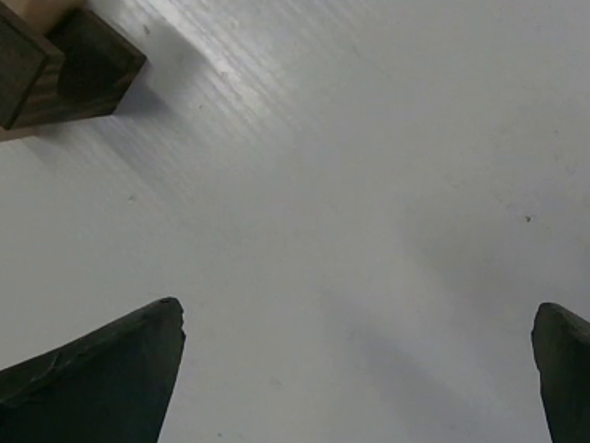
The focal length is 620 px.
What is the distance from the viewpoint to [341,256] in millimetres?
248

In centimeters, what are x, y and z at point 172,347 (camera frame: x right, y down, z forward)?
(-2.8, 2.9, 14.8)

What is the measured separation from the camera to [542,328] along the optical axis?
13.6cm

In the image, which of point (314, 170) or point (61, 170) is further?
point (61, 170)

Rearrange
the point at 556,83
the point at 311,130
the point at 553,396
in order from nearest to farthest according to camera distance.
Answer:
1. the point at 553,396
2. the point at 556,83
3. the point at 311,130

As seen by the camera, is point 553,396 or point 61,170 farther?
point 61,170

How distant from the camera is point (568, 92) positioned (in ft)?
0.681

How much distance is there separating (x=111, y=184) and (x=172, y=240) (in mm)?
34

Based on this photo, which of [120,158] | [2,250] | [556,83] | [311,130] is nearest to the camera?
[556,83]

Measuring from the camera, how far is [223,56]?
24.1cm

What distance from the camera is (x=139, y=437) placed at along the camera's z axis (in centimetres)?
12.9

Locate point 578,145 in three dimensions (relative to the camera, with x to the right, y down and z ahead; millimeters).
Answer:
(102, -28, 211)

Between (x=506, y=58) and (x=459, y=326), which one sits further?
(x=459, y=326)

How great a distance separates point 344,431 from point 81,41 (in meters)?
0.191

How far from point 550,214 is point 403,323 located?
0.240 feet

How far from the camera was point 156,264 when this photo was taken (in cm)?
27.3

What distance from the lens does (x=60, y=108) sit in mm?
224

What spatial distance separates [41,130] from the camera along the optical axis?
10.72 inches

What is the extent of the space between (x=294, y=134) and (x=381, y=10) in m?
0.057

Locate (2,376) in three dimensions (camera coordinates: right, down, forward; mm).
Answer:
(-46, 25, 103)

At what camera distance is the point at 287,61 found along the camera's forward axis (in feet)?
0.770

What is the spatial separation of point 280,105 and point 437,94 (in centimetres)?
6.0

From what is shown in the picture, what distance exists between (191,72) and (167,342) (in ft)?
0.437
